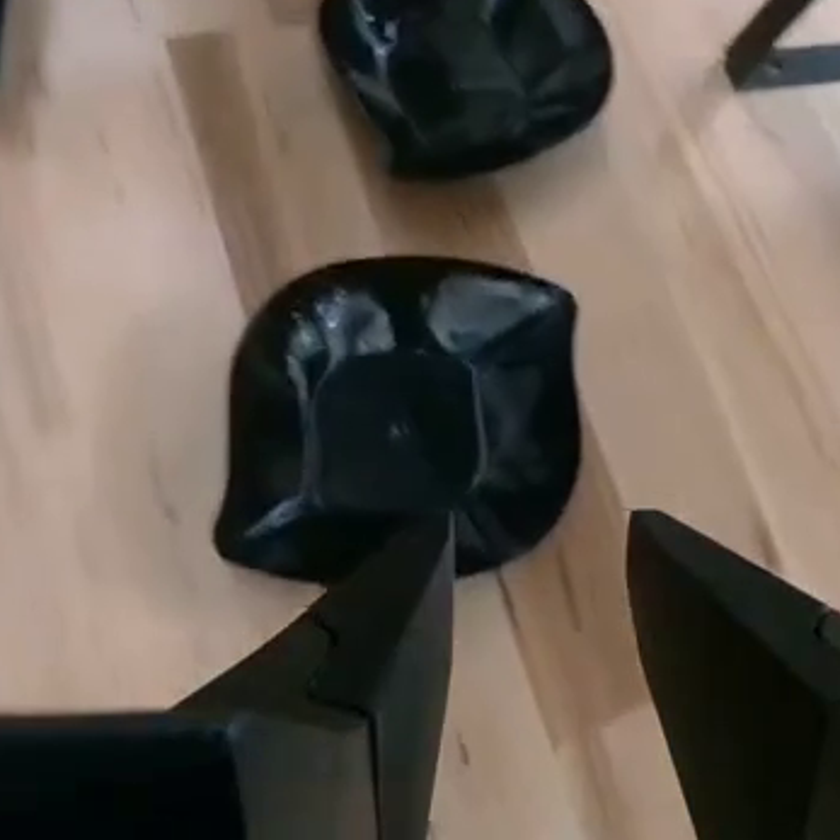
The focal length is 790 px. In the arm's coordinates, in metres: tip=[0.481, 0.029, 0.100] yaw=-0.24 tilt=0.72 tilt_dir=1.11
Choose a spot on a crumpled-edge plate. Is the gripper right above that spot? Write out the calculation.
Crumpled-edge plate: pixel (463, 66)
Going straight down, the gripper lands at: (442, 607)
Offset right in the picture ≈ -0.002 m
Offset up in the picture ≈ 0.150 m
Picture right, in the arm's axes = (cos(yaw), sin(yaw)) = (cos(-0.24), sin(-0.24)) = (0.971, -0.238)
Picture up, in the arm's axes = (-sin(yaw), cos(yaw)) = (0.238, 0.971)
Move = offset right · picture right + offset up · picture up = -0.002 · (0.971, -0.238) + 0.150 · (0.238, 0.971) = (0.034, 0.146) m
Target = tip + move = (0.481, 0.029) + (0.034, 0.146) = (0.515, 0.175) m
Distance to move = √(0.034² + 0.146²) = 0.150 m
Lined up (within 0.02 m)? 0.150 ≥ 0.02, so no
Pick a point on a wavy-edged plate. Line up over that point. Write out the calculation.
Wavy-edged plate: pixel (388, 429)
Going straight down, the gripper lands at: (442, 607)
Offset right in the picture ≈ -0.018 m
Offset up in the picture ≈ 0.041 m
Picture right, in the arm's axes = (cos(yaw), sin(yaw)) = (cos(-0.24), sin(-0.24)) = (0.971, -0.238)
Picture up, in the arm's axes = (-sin(yaw), cos(yaw)) = (0.238, 0.971)
Move = offset right · picture right + offset up · picture up = -0.018 · (0.971, -0.238) + 0.041 · (0.238, 0.971) = (-0.008, 0.044) m
Target = tip + move = (0.481, 0.029) + (-0.008, 0.044) = (0.473, 0.073) m
Distance to move = √((-0.008)² + 0.044²) = 0.045 m
Lined up to begin with (within 0.02 m)? 0.045 ≥ 0.02, so no
